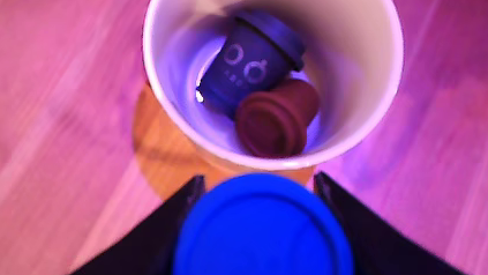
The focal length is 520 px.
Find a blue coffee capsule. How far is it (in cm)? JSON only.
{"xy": [262, 50], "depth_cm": 20.6}
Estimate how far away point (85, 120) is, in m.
0.231
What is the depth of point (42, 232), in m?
0.216
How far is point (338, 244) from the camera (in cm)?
8.8
